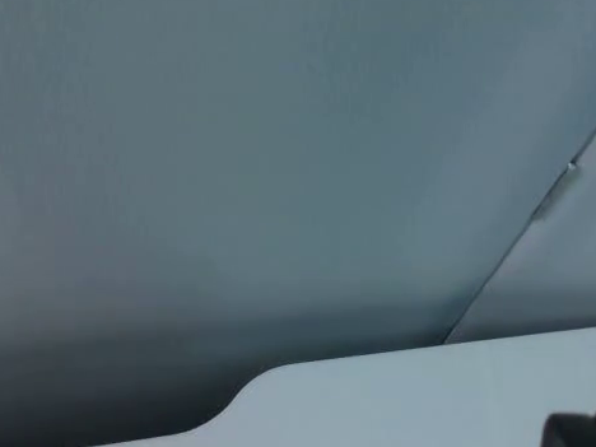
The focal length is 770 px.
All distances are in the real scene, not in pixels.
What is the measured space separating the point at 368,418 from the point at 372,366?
0.03 m

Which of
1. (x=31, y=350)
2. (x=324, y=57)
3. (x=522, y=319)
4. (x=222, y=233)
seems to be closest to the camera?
(x=324, y=57)

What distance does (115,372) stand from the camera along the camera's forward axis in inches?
18.30

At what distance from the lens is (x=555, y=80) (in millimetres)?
298

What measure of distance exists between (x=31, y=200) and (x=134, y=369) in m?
0.19

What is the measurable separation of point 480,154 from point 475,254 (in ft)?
0.30

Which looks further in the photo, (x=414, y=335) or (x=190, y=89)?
(x=414, y=335)

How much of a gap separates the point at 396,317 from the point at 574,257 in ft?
0.35

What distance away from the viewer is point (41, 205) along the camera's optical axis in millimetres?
310

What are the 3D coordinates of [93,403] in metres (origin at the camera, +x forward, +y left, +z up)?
(0.501, 0.133, -0.117)

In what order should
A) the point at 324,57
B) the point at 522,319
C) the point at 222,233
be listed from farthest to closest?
the point at 522,319 > the point at 222,233 > the point at 324,57

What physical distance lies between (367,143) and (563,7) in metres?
0.09

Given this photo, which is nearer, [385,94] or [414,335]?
[385,94]

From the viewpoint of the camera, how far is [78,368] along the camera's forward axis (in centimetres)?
45.1

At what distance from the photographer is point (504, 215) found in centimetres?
37.7

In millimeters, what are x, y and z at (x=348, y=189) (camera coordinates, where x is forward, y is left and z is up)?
(336, -22, 15)

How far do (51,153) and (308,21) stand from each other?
0.346 feet

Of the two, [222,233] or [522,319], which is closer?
[222,233]

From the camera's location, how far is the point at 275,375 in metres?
0.43

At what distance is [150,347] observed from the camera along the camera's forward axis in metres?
0.44

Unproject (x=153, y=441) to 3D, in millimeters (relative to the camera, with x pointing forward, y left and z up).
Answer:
(402, 75, -114)

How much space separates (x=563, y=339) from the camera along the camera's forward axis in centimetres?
46.0

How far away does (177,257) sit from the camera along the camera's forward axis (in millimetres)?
363
